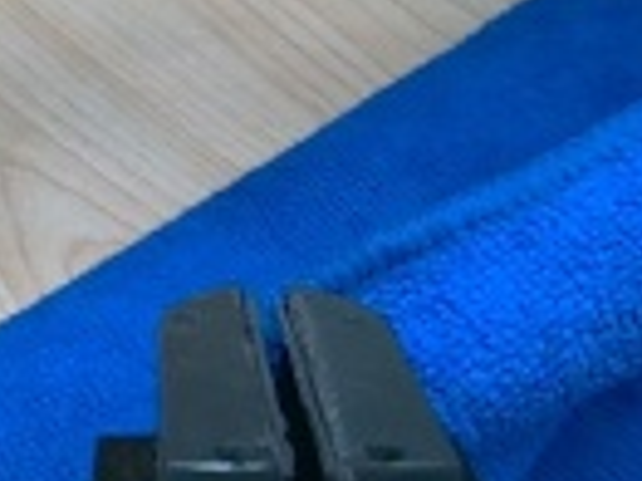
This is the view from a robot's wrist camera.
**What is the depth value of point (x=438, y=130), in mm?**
approximately 215 mm

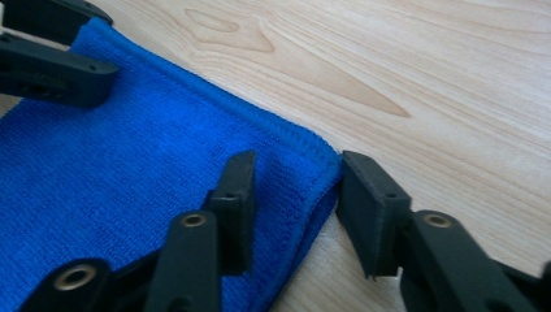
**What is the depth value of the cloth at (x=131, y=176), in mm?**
approximately 102 mm

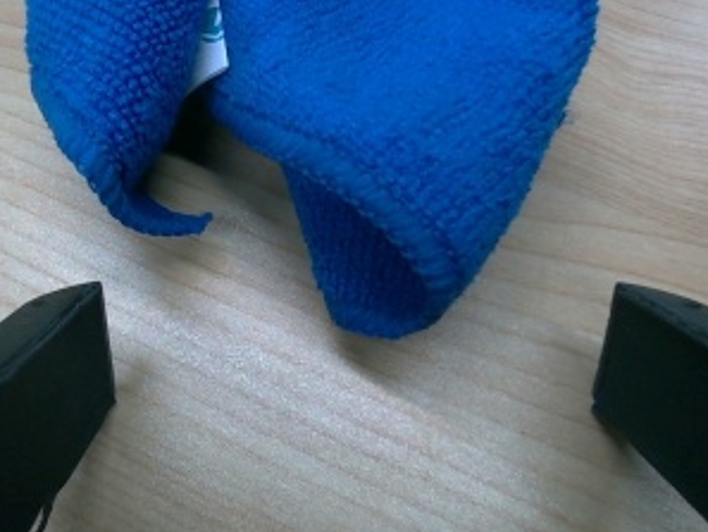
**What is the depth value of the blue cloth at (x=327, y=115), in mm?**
approximately 84 mm

